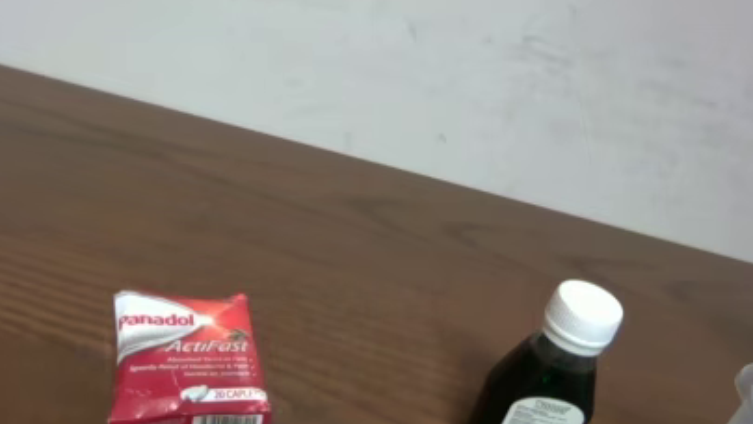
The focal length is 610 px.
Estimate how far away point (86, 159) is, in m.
0.499
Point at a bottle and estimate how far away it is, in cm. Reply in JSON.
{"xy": [534, 410], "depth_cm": 27.7}
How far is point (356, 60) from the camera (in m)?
0.568
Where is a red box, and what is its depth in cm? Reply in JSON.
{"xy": [190, 410], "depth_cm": 26.5}
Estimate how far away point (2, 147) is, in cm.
48.8
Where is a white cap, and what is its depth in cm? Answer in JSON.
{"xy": [584, 313], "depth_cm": 25.5}
